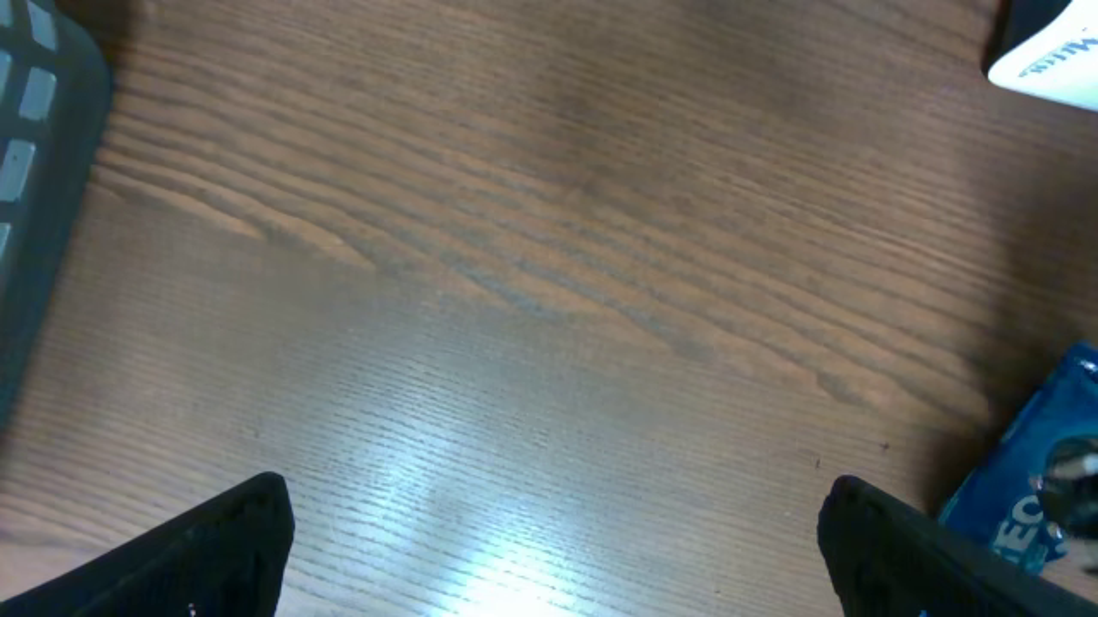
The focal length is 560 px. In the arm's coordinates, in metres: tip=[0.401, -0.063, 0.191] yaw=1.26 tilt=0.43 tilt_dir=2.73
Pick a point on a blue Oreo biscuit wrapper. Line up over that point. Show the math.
Blue Oreo biscuit wrapper: pixel (992, 508)
Spot straight below the gripper: (534, 361)
Offset right in the picture: about 0.235 m
Offset up in the picture: about -0.072 m
Picture right, in the arm's axes = (cos(yaw), sin(yaw)) = (cos(1.26), sin(1.26)) = (0.306, 0.952)
Picture up, in the arm's axes = (-sin(yaw), cos(yaw)) = (-0.952, 0.306)
Move = offset right * picture right + offset up * picture up = 0.235 * (0.306, 0.952) + (-0.072) * (-0.952, 0.306) = (0.140, 0.202) m
New position = tip + move = (0.401, -0.063) + (0.140, 0.202) = (0.541, 0.139) m
Distance to move = sqrt(0.140^2 + 0.202^2) = 0.246 m
Lined up already (within 0.02 m)? 0.246 >= 0.02, so no
